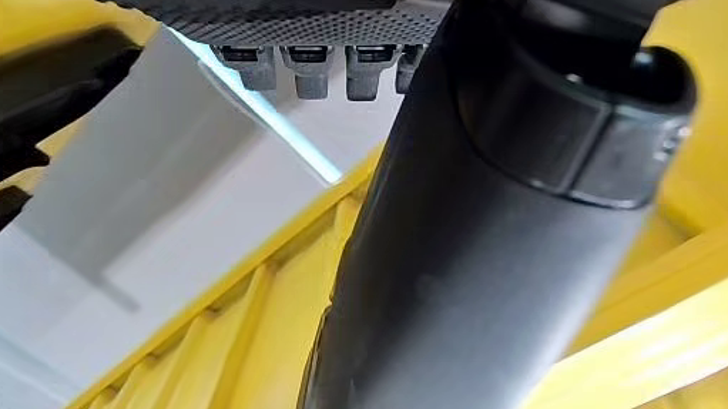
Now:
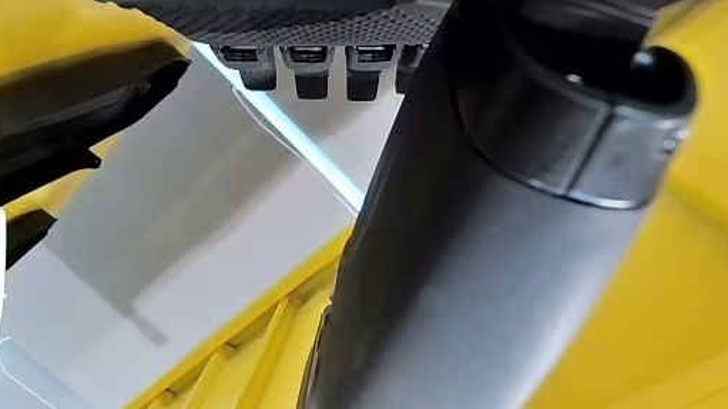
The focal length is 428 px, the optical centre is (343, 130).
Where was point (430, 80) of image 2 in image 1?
on the gripper
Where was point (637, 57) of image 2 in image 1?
on the gripper
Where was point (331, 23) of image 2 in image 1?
on the gripper
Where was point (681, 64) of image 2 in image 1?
on the gripper
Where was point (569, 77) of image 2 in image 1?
on the gripper
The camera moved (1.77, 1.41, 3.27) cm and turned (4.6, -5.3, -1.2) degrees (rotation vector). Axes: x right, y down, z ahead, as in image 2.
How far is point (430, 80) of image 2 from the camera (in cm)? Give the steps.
In image 1: it moves with the camera, so can't triangulate
Estimated depth: about 6.3 cm
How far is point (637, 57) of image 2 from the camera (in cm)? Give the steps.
In image 1: it moves with the camera, so can't triangulate
Estimated depth: about 5.1 cm
